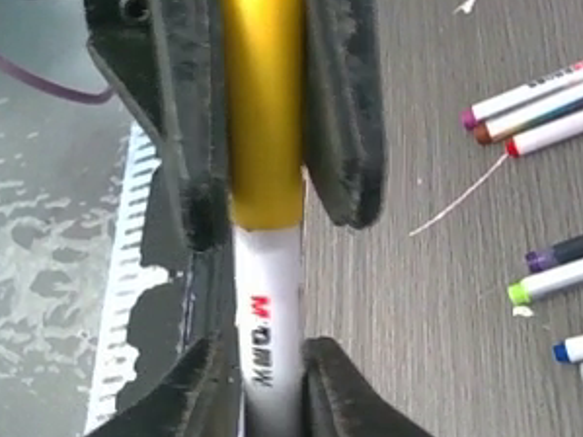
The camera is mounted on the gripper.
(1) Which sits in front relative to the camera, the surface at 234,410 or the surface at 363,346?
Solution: surface at 234,410
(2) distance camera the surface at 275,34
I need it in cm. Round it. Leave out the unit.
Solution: 10
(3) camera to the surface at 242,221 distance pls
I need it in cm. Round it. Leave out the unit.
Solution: 11
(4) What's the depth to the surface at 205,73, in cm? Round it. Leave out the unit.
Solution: 10
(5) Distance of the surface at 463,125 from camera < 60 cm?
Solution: Yes
